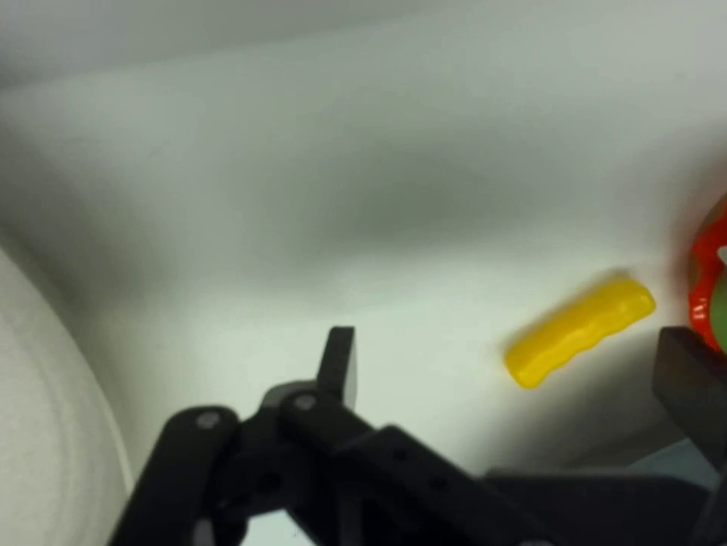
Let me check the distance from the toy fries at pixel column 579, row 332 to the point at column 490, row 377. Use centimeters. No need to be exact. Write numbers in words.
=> four centimetres
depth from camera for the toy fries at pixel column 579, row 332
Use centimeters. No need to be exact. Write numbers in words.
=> eighteen centimetres
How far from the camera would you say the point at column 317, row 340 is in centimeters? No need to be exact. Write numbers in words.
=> nineteen centimetres
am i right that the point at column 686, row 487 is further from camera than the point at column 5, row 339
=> no
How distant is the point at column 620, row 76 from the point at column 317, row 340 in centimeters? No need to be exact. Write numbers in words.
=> thirteen centimetres
